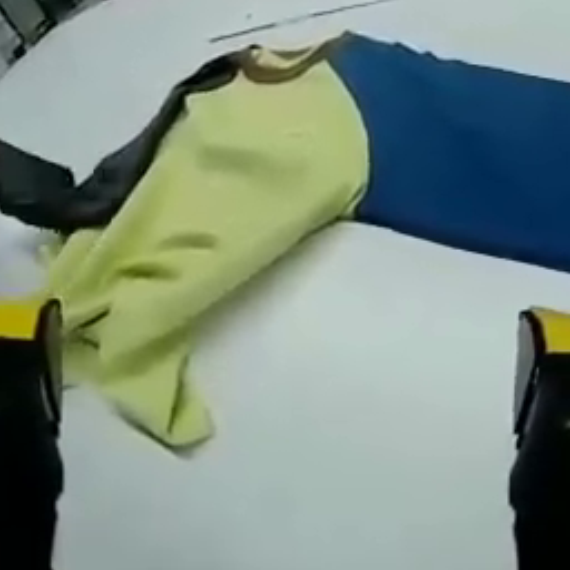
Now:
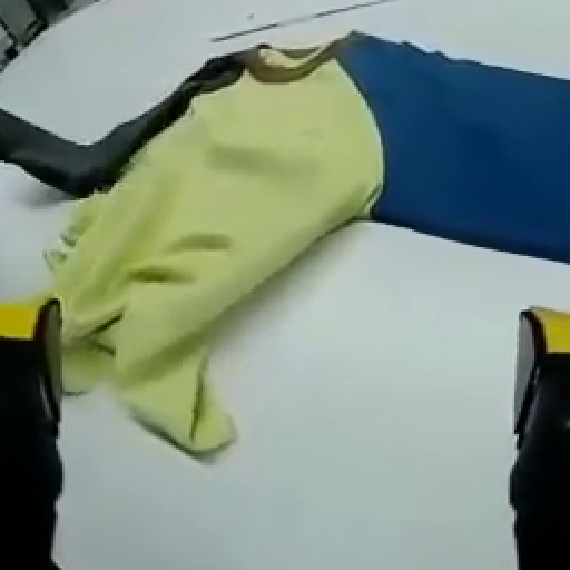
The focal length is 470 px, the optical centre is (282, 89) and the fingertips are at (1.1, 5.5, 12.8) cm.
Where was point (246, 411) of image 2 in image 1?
[224, 406]
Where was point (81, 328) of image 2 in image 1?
[70, 322]
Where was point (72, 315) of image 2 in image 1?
[65, 311]
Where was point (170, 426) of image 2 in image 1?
[150, 420]
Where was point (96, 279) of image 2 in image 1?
[87, 275]
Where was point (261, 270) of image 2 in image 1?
[245, 268]
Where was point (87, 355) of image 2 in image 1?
[75, 349]
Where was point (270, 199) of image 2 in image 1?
[258, 199]
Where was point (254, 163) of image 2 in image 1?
[245, 164]
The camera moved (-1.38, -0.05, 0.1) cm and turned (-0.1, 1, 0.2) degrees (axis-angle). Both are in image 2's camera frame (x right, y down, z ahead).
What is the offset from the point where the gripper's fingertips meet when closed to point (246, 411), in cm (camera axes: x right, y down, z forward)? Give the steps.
Same point in image 1: (224, 406)
Lens distortion: too large to triangulate
Depth by eye ~ 19.6 cm
Right of the camera ~ -1.8 cm
Down from the camera ~ 16.3 cm
From the fingertips = (right, down, depth) - fingertips = (-1.8, 16.3, 19.6) - (1.1, 5.5, 12.8) = (-2.9, 10.8, 6.8) cm
Between the fingers? no
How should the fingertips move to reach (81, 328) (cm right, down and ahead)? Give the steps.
Same point in image 1: (70, 322)
Lens distortion: too large to triangulate
Depth by eye ~ 26.6 cm
Right of the camera ~ -13.5 cm
Down from the camera ~ 16.1 cm
From the fingertips = (right, down, depth) - fingertips = (-13.5, 16.1, 26.6) - (1.1, 5.5, 12.8) = (-14.6, 10.6, 13.8) cm
Between the fingers? no
